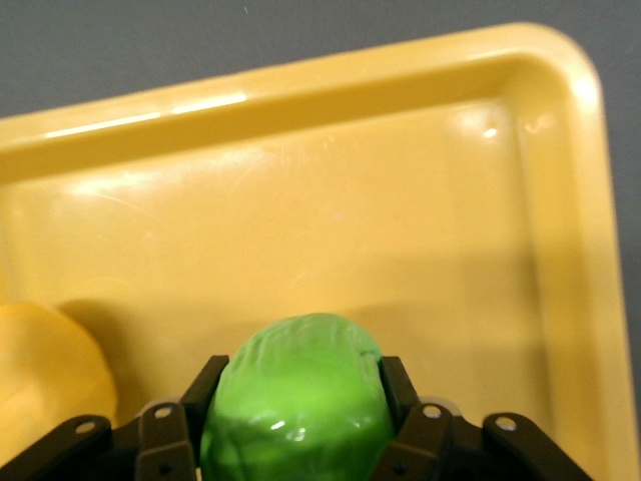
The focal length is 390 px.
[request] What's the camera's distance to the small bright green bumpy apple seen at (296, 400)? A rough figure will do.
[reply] 0.12 m
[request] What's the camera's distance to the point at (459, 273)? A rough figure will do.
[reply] 0.21 m
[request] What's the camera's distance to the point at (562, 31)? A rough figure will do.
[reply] 0.20 m
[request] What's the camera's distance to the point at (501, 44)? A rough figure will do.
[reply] 0.17 m
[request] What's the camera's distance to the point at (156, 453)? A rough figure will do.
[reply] 0.09 m
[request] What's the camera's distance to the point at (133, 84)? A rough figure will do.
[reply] 0.20 m
